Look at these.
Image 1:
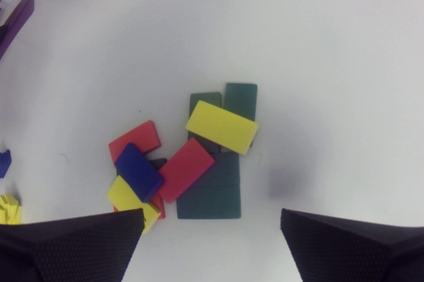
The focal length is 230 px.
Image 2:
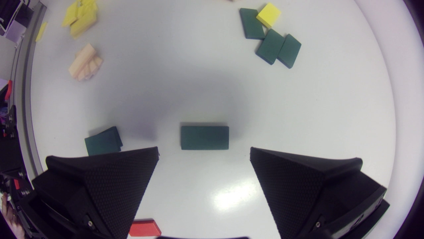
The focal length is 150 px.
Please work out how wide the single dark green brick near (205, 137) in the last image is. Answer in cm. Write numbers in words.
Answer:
two centimetres
